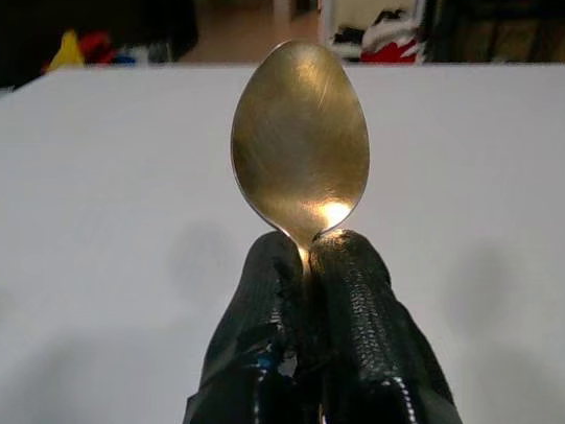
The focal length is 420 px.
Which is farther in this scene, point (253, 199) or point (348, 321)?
point (253, 199)

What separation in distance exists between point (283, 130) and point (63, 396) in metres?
0.174

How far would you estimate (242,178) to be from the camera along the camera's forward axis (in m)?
0.116

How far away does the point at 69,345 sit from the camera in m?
0.226

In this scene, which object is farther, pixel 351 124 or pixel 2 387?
pixel 2 387

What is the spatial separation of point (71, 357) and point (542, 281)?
254mm

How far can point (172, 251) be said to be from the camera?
10.96 inches

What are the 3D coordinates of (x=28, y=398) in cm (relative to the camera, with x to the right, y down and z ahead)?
(-12.2, 8.9, 20.3)

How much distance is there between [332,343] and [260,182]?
58mm

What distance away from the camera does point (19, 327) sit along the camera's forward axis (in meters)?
0.238

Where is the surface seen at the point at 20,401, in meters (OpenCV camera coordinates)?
(-0.125, 0.091, 0.202)

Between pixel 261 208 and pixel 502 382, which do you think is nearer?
pixel 261 208

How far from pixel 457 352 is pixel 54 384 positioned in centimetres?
19.6

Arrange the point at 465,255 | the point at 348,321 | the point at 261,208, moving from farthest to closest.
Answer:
1. the point at 465,255
2. the point at 261,208
3. the point at 348,321

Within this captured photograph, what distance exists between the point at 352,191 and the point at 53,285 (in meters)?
0.222

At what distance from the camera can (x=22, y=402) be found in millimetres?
201

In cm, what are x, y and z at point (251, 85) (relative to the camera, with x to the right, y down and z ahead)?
(-0.9, -3.6, 12.2)

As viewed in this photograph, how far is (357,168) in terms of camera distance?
121mm

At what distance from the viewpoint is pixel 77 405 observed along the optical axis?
0.198 m

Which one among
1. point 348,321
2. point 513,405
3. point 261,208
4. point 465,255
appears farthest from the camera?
point 465,255

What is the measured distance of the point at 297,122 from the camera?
11.9cm

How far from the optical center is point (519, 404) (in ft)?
0.597

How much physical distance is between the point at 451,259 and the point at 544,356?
0.070m
